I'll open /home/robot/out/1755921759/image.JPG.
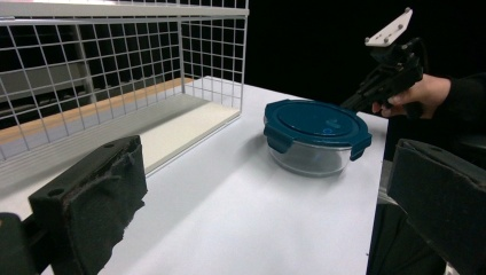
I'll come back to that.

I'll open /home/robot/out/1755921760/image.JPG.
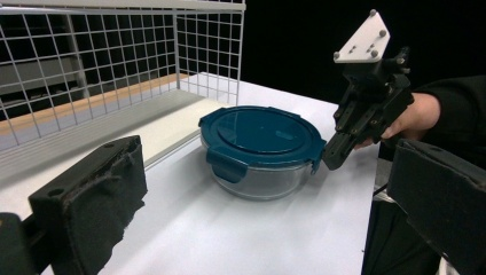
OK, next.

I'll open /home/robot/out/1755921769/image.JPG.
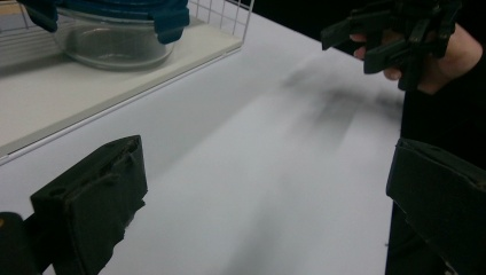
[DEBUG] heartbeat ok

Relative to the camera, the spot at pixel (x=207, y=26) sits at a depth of 16.1 inches.
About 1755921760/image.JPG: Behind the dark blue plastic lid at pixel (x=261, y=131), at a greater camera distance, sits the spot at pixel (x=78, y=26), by 4.9 inches.
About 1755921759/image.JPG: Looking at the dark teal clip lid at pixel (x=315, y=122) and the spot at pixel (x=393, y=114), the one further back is the spot at pixel (x=393, y=114).
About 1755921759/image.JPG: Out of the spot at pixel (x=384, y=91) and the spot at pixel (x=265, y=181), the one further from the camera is the spot at pixel (x=384, y=91).
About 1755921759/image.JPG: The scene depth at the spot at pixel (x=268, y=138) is 13.5 inches.
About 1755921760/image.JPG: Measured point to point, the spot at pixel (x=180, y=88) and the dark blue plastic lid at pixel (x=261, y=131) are 13.9 inches apart.
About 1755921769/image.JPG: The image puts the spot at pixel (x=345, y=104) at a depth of 14.3 inches.
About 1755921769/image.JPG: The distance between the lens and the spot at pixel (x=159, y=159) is 8.3 inches.
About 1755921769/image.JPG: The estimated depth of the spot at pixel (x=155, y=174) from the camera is 7.8 inches.
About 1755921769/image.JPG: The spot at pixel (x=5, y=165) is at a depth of 6.9 inches.
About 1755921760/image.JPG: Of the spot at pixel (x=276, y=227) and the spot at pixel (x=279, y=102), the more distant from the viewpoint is the spot at pixel (x=279, y=102).
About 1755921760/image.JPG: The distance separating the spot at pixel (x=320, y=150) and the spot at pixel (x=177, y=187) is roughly 7.0 inches.
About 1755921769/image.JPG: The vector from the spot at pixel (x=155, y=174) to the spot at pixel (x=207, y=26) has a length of 11.8 inches.
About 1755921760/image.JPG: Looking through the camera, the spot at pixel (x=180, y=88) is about 23.8 inches away.
